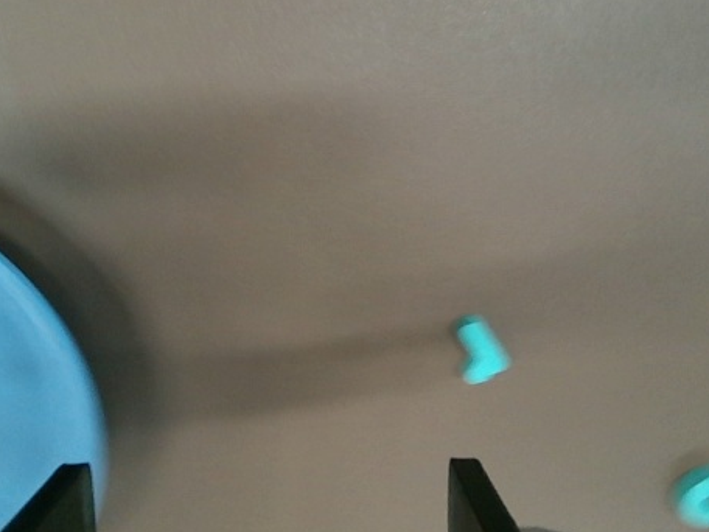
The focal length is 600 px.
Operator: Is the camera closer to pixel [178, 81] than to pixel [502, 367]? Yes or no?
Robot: Yes
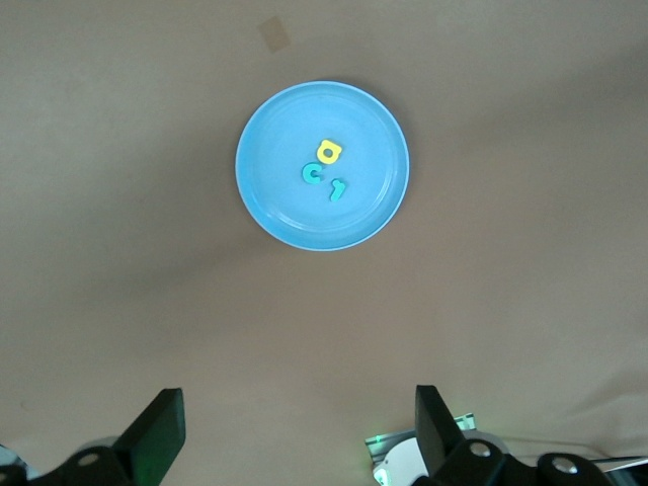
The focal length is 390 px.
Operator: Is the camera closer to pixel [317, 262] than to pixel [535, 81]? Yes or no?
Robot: No
